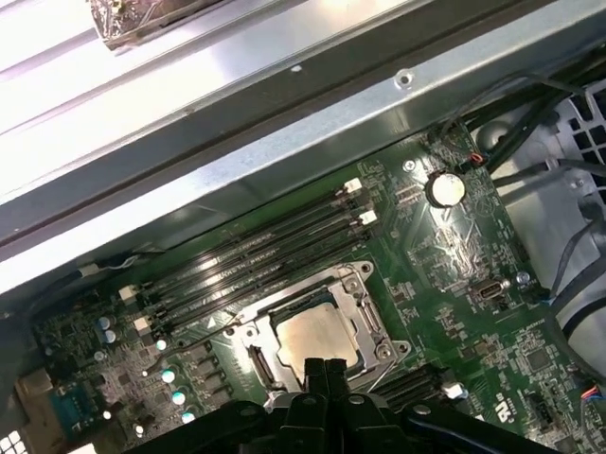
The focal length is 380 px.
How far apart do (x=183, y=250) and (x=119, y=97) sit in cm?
12.2

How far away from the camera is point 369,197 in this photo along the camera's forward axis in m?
0.235

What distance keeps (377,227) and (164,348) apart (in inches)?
5.98

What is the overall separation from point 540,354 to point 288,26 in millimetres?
275

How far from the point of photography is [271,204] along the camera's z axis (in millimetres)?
235

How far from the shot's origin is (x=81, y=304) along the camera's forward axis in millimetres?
237

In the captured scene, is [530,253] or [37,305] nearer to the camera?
[37,305]

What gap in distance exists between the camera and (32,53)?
10.31 inches

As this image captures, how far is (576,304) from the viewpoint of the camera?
0.247 meters

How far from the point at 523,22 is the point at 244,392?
0.229 meters

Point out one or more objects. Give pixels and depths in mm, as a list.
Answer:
- cover [367,326]: 230 mm
- case wall [284,123]: 87 mm
- cpu [317,336]: 228 mm
- lever [191,344]: 233 mm

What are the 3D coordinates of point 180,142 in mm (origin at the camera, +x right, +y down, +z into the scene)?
(-28, -21, 86)

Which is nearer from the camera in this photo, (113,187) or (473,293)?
(113,187)

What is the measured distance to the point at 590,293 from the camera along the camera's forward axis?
24.7cm

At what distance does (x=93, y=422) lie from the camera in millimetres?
234

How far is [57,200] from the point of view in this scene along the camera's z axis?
86 millimetres

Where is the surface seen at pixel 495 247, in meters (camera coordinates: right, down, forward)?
(0.123, 0.010, 0.236)

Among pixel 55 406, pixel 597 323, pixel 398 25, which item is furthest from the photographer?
pixel 597 323
